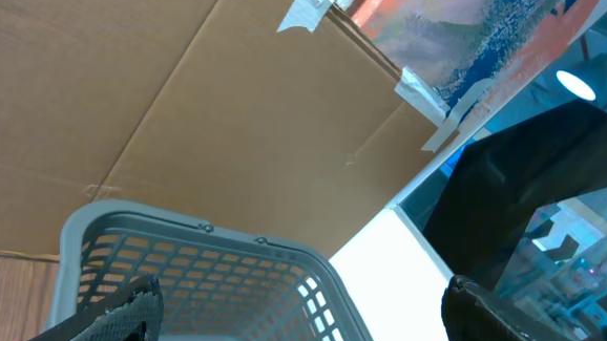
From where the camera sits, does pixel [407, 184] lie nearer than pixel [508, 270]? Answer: no
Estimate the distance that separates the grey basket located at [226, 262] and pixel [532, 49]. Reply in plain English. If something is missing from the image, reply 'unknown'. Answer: The segment joining the grey basket located at [226, 262] and pixel [532, 49] has a length of 0.720 metres.
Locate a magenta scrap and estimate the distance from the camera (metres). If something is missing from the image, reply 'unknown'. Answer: unknown
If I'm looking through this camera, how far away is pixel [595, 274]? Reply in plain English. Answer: The distance from the camera to pixel [595, 274] is 0.590 metres.
